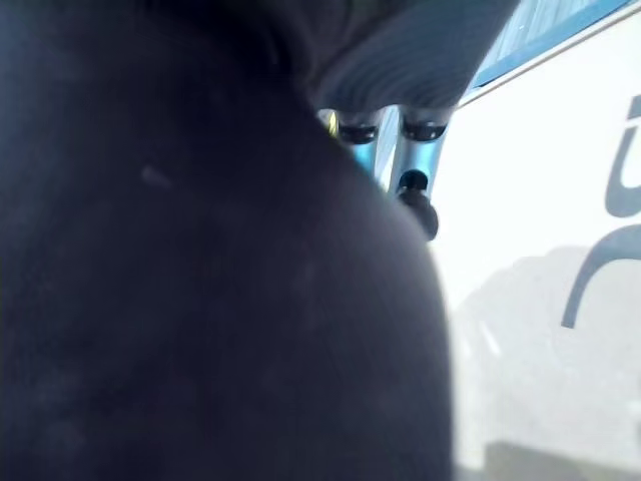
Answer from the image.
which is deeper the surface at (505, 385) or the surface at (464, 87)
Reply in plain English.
As for the surface at (505, 385) and the surface at (464, 87), the farther away is the surface at (505, 385).

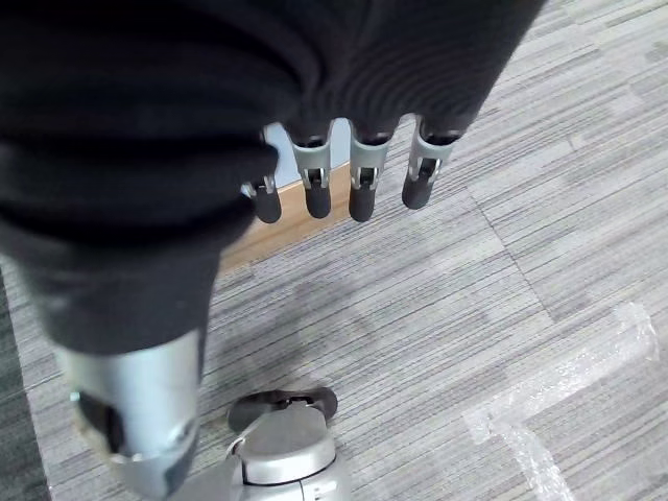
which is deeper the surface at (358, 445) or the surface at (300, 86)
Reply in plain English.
As for the surface at (358, 445) and the surface at (300, 86), the farther away is the surface at (358, 445).

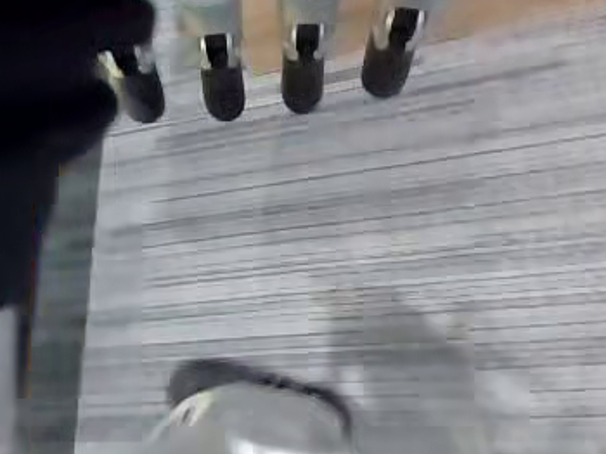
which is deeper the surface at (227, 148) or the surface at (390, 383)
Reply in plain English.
As for the surface at (227, 148) and the surface at (390, 383), the farther away is the surface at (227, 148).

